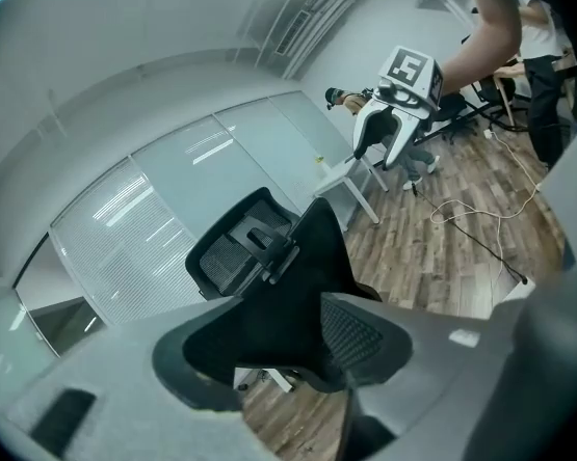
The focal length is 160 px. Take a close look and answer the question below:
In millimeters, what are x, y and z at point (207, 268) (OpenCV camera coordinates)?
(-183, 88, 325)

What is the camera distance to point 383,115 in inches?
8.16

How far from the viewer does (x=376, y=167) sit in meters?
2.737

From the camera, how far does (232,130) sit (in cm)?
164.9

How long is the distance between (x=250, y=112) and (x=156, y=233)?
1950 millimetres

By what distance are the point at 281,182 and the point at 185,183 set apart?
1.087 meters

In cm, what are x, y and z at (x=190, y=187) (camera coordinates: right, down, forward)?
(-95.0, -41.7, 132.6)

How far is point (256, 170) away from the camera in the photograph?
1728 millimetres

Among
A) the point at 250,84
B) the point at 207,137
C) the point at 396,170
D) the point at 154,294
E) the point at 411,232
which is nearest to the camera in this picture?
the point at 154,294

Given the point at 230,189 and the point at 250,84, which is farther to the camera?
the point at 250,84

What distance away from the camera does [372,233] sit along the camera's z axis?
173.4 cm

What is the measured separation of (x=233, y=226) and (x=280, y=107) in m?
2.713

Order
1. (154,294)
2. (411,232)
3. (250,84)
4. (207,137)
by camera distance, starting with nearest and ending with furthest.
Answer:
(154,294)
(411,232)
(207,137)
(250,84)

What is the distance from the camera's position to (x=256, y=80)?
1.994 m

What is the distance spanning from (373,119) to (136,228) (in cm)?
168.8

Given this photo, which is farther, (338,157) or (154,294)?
(338,157)

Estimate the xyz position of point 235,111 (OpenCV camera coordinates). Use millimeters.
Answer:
(-696, -1609, 1711)

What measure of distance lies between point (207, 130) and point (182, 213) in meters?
1.051

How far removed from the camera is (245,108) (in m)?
1.803

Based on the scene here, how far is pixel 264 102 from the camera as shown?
200.4cm

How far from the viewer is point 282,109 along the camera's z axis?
2161 millimetres

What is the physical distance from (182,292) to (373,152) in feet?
11.876

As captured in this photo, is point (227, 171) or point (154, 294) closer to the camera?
point (154, 294)
